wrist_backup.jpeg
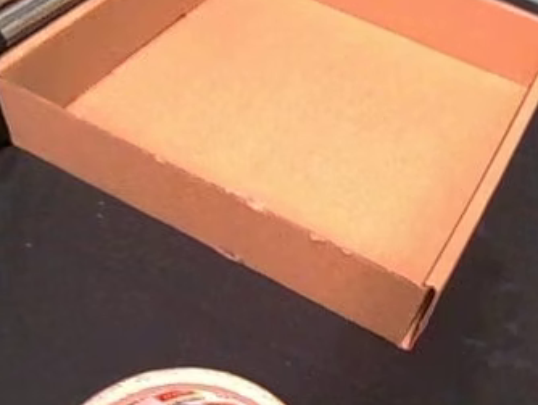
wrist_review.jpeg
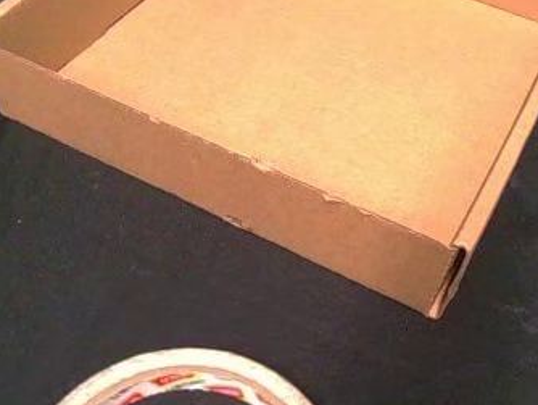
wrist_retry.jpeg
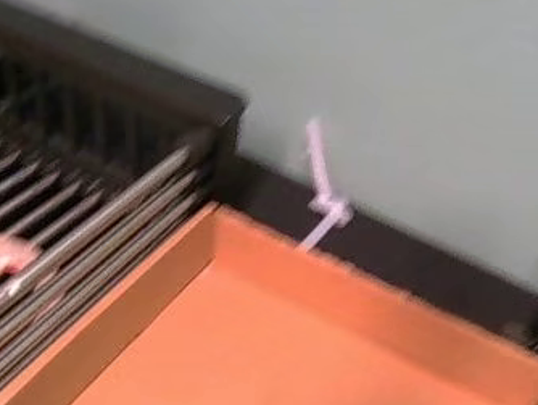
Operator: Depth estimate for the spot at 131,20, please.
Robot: 46.7 cm
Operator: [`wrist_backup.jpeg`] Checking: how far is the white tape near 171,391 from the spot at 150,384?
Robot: 0.7 cm
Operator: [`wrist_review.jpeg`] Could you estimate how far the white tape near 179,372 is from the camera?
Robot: 19.1 cm
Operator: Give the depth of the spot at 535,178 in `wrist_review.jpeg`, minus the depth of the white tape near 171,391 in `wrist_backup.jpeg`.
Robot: 4.3 cm
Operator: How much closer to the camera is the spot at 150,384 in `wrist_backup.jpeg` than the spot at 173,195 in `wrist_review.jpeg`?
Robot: 3.3 cm
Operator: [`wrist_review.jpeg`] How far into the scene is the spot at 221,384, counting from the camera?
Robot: 19.2 cm
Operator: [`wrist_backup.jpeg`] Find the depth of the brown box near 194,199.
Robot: 24.4 cm
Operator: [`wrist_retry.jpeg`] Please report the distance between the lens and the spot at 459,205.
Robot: 38.3 cm
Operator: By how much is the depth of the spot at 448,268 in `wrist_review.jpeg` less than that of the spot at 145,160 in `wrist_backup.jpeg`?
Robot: 5.5 cm
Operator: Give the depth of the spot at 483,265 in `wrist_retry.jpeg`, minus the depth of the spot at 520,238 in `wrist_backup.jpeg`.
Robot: 11.9 cm
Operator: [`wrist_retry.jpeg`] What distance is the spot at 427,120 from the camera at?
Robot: 36.9 cm
